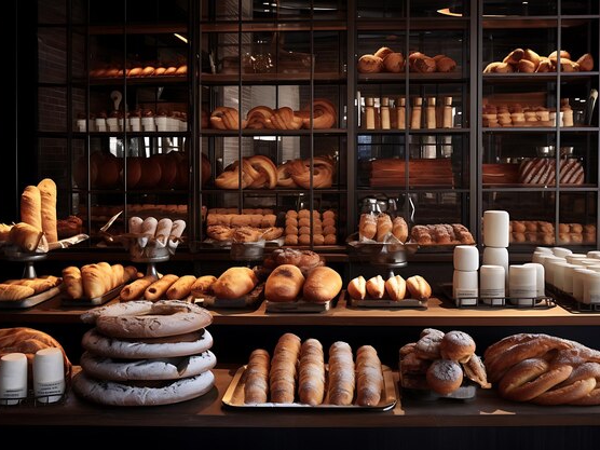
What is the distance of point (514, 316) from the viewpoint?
2.93 meters

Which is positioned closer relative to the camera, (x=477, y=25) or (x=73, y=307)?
(x=73, y=307)

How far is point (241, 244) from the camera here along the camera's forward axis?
3.43 meters

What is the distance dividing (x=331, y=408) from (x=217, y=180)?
131 inches

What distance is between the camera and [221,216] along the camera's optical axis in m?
5.29

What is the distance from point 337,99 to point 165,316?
12.3 feet

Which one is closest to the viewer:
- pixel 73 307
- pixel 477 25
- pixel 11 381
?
pixel 11 381

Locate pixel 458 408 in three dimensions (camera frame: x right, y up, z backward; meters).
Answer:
(0.44, -0.51, -2.23)

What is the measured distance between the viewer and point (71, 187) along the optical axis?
5347 mm

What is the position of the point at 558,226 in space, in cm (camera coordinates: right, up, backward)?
(170, -1, -528)

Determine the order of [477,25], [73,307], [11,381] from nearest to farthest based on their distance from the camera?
[11,381]
[73,307]
[477,25]

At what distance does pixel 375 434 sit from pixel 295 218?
3244 mm

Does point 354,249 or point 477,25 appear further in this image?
point 477,25

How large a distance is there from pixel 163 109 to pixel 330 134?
1.15 m

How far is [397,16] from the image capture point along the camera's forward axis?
19.2 feet

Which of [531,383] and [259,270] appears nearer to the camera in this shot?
[531,383]

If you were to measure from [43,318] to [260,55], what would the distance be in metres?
2.94

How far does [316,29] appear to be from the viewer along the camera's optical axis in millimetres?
5260

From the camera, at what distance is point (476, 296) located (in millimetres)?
3095

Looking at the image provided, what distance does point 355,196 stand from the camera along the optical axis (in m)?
5.21

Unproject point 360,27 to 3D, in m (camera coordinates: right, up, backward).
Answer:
(0.40, 1.31, -5.29)

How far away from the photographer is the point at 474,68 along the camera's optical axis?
516cm

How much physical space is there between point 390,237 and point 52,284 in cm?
141
